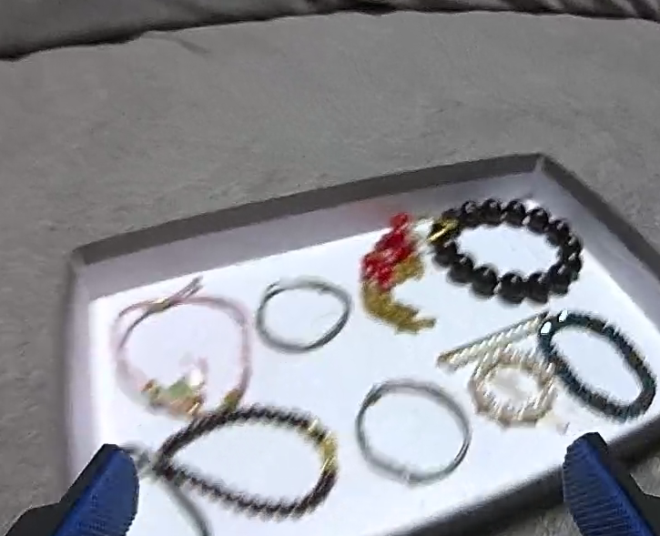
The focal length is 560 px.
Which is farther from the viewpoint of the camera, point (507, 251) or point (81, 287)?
point (507, 251)

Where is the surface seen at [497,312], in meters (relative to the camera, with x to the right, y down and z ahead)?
(0.086, 0.023, 0.280)

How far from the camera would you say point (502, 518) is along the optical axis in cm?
19.2

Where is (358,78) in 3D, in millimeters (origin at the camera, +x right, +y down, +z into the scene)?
(25, -178, 507)

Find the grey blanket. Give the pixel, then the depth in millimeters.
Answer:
(262, 94), 480 millimeters

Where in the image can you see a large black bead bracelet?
[512, 250]

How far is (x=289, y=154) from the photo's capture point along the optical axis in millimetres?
401

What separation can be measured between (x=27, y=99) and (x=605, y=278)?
0.535m

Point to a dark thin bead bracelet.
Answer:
[596, 364]

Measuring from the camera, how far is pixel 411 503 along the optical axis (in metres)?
0.204

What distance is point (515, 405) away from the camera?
23.6cm

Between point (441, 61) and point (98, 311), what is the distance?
430mm

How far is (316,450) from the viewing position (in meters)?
0.224

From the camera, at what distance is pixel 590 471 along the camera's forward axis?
97 mm

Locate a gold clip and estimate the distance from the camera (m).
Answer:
(512, 389), 0.242 m

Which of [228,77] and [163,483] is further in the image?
[228,77]

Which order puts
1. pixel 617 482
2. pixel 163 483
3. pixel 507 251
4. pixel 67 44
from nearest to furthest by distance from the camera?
pixel 617 482 → pixel 163 483 → pixel 507 251 → pixel 67 44

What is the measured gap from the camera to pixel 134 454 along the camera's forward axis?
0.714ft

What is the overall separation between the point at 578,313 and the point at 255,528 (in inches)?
7.50

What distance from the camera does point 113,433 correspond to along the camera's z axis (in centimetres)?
22.8
